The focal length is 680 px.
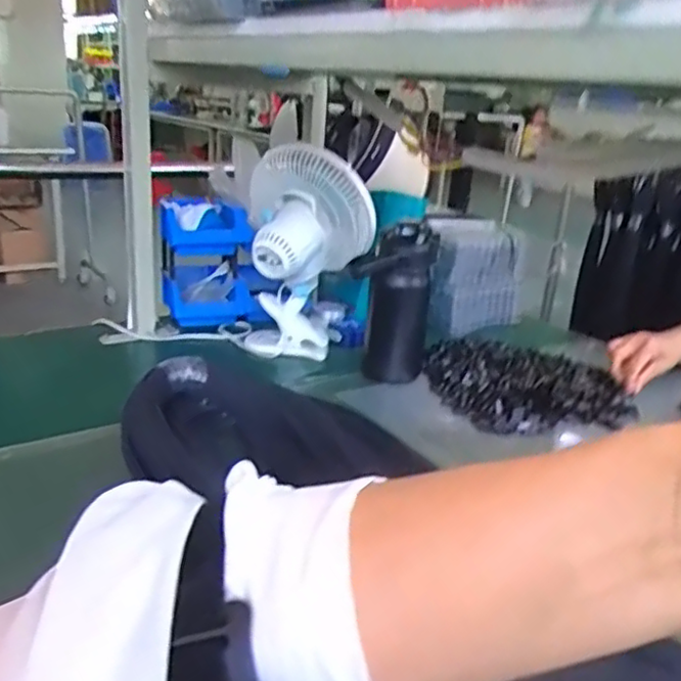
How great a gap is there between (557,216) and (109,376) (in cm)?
136.5

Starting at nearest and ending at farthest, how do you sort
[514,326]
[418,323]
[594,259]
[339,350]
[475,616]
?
[475,616] → [418,323] → [339,350] → [514,326] → [594,259]

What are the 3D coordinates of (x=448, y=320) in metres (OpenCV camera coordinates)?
(0.203, -0.038, 1.281)

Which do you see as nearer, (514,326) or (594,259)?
(514,326)

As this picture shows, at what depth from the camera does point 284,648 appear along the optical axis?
195mm

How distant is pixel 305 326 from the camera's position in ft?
3.757

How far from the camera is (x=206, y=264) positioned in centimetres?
124.1

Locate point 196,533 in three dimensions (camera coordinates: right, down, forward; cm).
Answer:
(-4.8, 6.4, 22.7)

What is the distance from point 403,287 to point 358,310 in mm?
217

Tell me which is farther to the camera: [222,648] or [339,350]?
[339,350]

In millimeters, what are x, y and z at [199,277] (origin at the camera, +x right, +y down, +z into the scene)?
(-265, -119, 1282)

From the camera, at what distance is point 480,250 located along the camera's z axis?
1.257 metres

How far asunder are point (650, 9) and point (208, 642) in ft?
1.353

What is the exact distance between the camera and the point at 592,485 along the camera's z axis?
7.03 inches

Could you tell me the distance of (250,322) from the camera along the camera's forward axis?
1.227 metres

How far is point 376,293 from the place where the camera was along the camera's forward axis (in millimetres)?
1010

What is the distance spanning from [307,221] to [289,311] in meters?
0.173

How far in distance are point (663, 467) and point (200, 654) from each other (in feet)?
0.463

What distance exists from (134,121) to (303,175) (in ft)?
0.884

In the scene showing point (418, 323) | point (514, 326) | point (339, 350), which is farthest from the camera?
point (514, 326)

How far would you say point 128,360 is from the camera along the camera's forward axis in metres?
1.177

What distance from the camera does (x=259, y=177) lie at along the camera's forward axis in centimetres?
106.8

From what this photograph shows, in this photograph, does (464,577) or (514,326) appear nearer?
(464,577)
